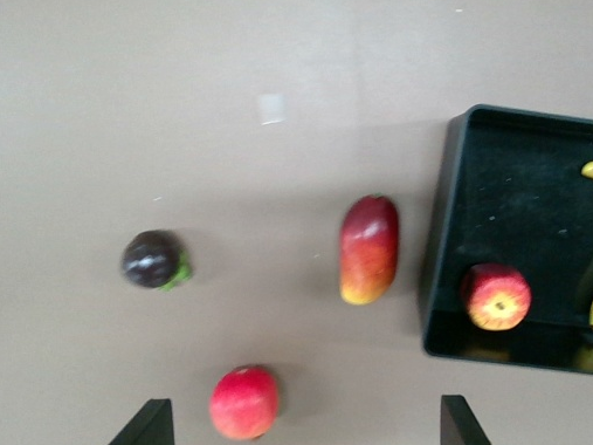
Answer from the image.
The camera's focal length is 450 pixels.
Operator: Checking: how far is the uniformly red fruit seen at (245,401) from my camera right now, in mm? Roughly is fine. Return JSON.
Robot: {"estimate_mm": 504}
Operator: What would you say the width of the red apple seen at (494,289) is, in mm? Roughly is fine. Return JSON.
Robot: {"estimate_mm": 69}
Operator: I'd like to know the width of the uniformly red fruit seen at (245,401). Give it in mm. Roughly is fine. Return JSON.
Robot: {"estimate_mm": 77}
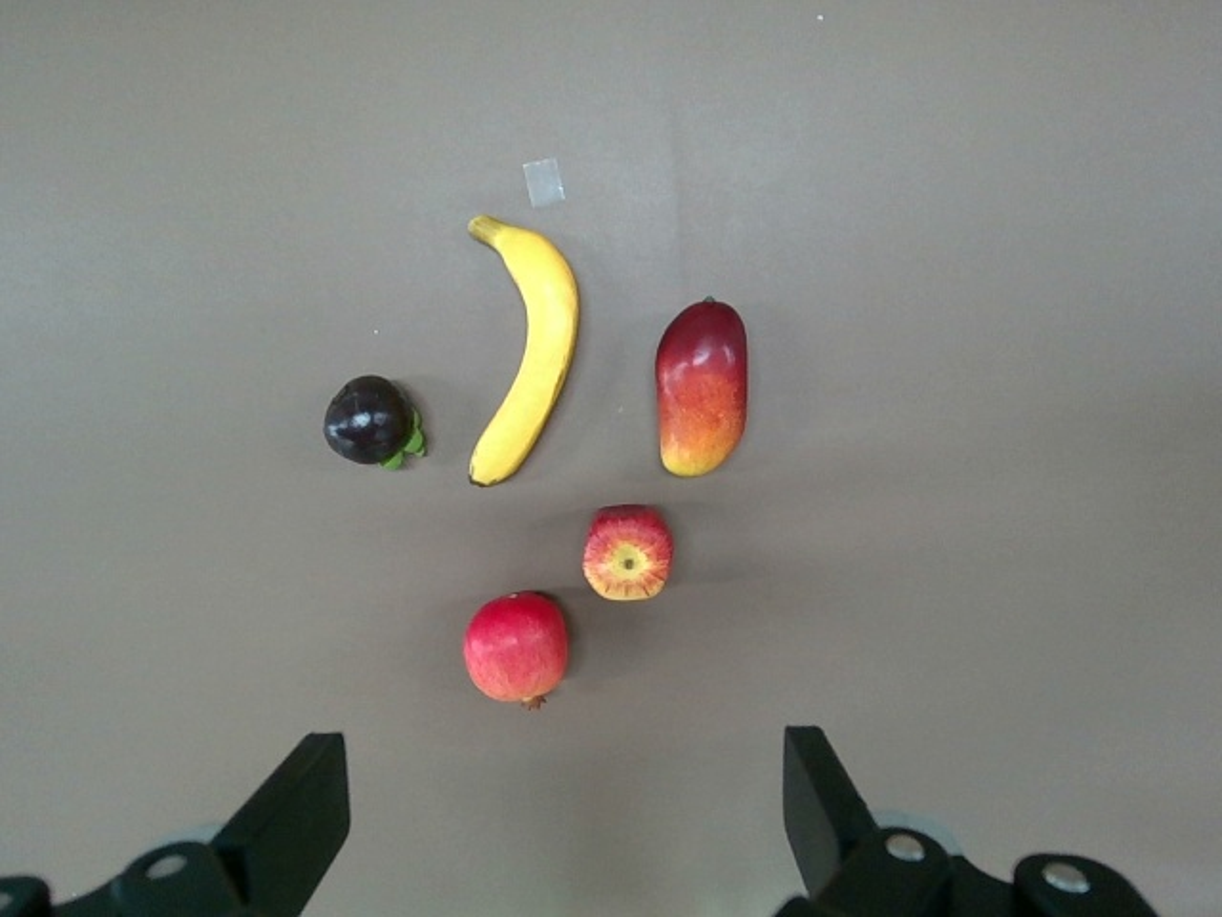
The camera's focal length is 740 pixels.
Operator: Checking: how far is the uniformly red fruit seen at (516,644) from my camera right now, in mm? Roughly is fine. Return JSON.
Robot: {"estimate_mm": 525}
